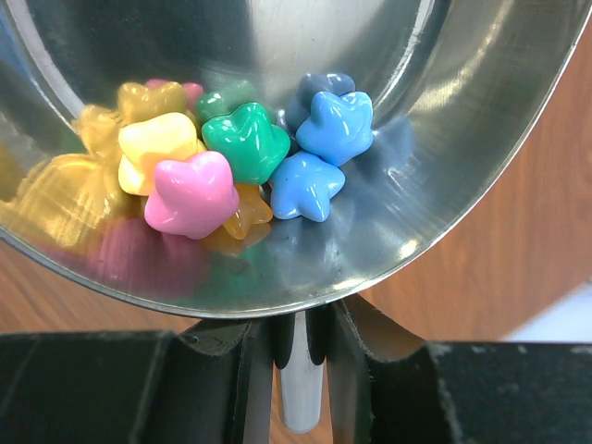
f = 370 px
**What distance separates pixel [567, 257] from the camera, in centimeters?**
Maybe 45.4 centimeters.

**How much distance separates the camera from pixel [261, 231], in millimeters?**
Roughly 112 millimeters from the viewpoint.

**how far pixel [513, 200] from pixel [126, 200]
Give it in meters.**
Around 0.366 meters, point to point.

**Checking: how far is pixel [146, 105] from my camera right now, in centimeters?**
Approximately 10.1 centimeters.

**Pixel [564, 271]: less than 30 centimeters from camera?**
no

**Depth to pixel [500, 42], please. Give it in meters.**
The depth is 0.112 meters.

